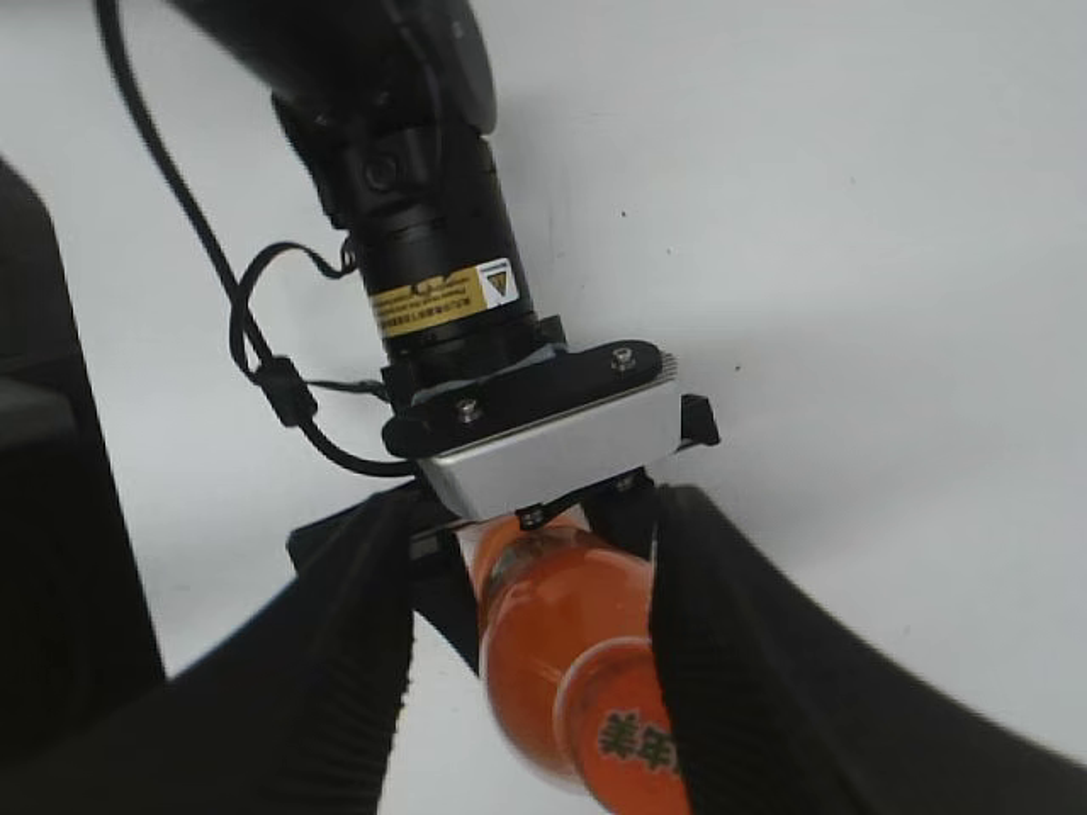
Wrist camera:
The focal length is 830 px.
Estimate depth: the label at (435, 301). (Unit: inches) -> 10.3 inches
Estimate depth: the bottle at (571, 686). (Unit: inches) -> 6.0 inches
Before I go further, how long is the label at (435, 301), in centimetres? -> 4.7 centimetres
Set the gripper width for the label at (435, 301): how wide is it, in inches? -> 0.6 inches
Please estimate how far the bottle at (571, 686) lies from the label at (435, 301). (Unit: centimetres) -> 14.0 centimetres
